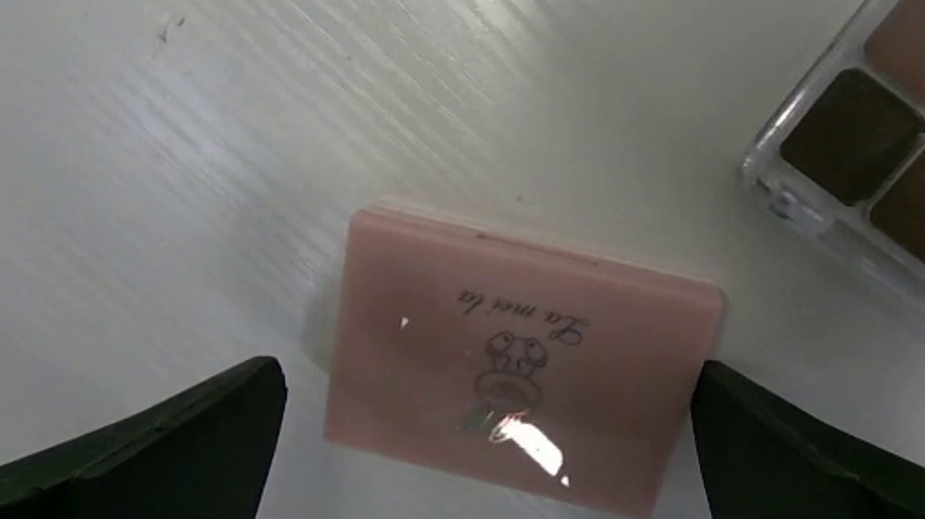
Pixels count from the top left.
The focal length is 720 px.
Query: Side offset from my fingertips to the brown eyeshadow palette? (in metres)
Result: Probably 0.078 m to the right.
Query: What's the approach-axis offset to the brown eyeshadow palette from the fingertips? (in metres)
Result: About 0.017 m.
